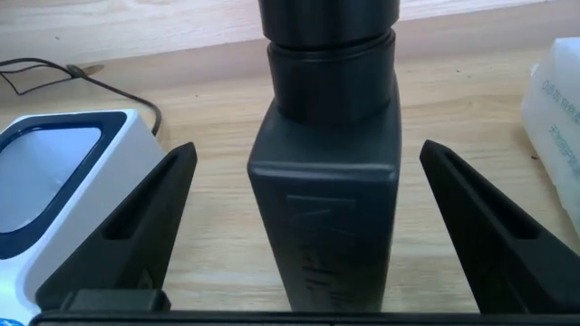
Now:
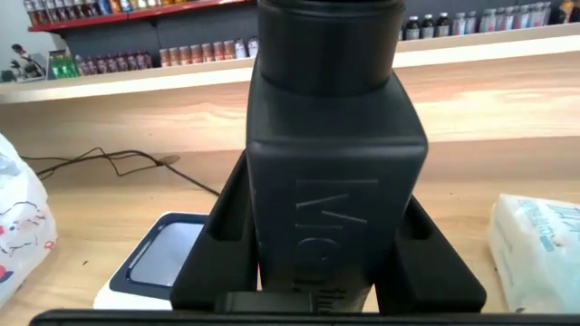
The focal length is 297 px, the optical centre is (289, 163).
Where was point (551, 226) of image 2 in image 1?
out of view
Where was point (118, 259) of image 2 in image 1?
out of view
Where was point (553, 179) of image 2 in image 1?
out of view
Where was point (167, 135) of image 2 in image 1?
[82, 37]
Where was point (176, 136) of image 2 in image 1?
[94, 37]
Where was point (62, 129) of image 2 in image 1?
out of view
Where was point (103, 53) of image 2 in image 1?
out of view
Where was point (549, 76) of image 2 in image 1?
out of view
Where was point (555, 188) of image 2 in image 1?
out of view
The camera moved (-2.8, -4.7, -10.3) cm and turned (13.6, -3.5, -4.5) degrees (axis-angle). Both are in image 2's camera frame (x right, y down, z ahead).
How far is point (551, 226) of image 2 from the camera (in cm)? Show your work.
In image 1: out of view, so can't triangulate
Depth ≈ 21.8 cm
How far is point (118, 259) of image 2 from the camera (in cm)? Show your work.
In image 1: out of view, so can't triangulate
Depth ≈ 35.5 cm
